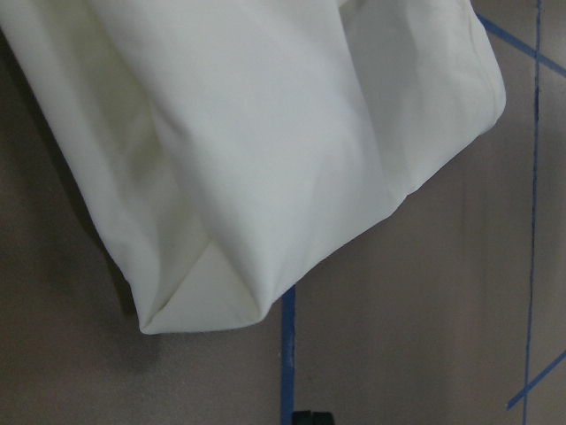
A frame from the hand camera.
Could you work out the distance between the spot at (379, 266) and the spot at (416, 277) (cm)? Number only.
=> 5.0
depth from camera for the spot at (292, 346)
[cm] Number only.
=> 23.3
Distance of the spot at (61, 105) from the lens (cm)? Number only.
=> 14.7
